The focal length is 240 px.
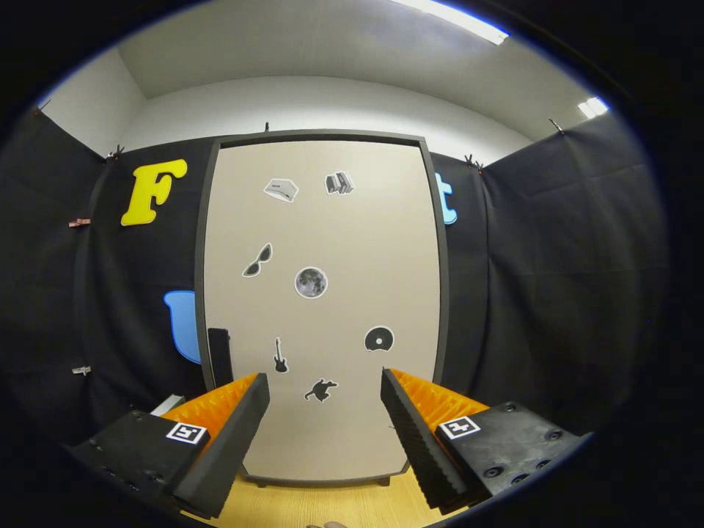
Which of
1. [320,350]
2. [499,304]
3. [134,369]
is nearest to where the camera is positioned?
[320,350]

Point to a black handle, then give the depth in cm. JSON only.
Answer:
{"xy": [220, 356], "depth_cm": 29.5}

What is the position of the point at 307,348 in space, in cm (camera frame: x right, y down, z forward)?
(-6.1, 13.7, 31.6)

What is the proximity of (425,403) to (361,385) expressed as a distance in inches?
10.16

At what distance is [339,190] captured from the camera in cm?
35.3

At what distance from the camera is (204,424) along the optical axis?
6.5 cm

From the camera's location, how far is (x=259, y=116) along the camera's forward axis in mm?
990

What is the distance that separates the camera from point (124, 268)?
609mm

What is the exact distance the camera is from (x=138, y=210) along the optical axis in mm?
664

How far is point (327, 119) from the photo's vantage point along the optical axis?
1.078 metres

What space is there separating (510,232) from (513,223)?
5.2 centimetres

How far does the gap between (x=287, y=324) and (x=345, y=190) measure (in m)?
0.244

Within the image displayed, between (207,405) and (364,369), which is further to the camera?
(364,369)

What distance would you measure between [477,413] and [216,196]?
423 mm

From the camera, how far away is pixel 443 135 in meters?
1.242

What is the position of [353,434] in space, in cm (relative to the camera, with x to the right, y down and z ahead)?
(1.4, 32.3, 30.4)

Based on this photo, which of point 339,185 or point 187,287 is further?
point 187,287

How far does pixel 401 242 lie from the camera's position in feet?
1.147
